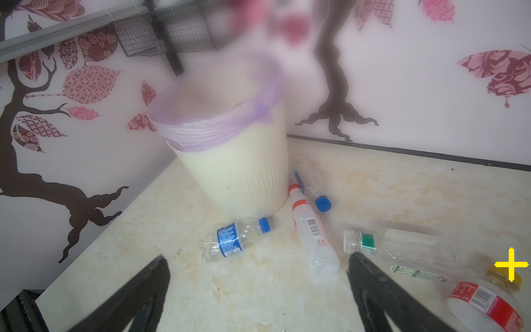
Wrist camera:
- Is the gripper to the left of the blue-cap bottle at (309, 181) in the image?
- yes
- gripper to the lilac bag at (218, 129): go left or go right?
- left
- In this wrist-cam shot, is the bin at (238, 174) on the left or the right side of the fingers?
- left
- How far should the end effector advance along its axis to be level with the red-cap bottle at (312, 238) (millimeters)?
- about 185 mm
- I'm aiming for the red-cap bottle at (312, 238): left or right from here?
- right
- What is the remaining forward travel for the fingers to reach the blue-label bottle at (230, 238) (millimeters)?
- about 217 mm
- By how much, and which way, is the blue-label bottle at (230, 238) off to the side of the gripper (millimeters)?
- left: 54 mm
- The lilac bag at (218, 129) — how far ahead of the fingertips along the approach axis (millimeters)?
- about 193 mm
